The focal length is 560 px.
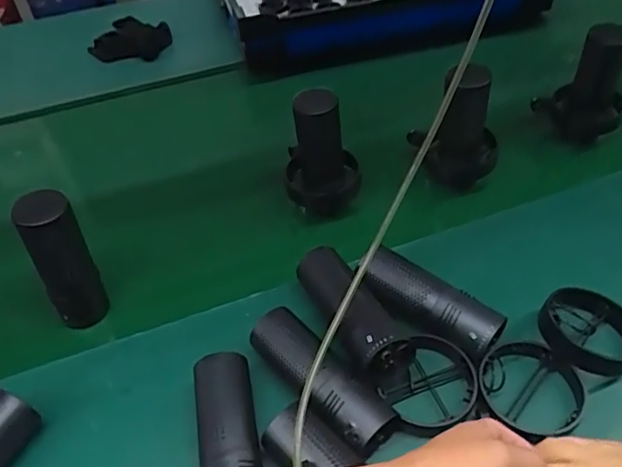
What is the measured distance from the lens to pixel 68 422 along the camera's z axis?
0.568 metres

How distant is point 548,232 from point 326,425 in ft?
1.243

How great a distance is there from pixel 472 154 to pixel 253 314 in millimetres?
372

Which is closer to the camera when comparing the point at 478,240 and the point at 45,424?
the point at 45,424

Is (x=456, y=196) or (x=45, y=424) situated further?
(x=456, y=196)

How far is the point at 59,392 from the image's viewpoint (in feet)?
1.905

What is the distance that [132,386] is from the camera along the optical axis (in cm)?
57.9

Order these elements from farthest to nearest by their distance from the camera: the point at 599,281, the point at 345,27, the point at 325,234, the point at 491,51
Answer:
the point at 491,51 → the point at 345,27 → the point at 325,234 → the point at 599,281

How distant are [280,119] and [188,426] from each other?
29.31 inches

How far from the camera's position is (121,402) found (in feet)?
1.884

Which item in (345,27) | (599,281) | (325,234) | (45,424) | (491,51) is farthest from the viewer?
(491,51)

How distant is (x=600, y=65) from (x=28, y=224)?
73.6 centimetres

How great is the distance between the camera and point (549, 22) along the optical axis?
3.743 ft

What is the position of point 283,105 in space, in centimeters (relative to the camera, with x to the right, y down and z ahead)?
(-5.6, -25.8, 113.2)

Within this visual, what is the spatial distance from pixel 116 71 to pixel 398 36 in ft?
1.898

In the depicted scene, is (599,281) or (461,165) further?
(461,165)

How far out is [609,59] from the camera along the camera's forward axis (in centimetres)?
74.8

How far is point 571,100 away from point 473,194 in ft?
0.714

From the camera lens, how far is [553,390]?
0.568 metres

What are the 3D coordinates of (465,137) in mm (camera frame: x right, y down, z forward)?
(208, -130, 753)

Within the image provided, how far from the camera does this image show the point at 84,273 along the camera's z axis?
60.7 centimetres

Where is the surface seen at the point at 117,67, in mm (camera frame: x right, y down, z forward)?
(-375, -321, 1081)

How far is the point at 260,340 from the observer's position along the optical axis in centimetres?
57.2
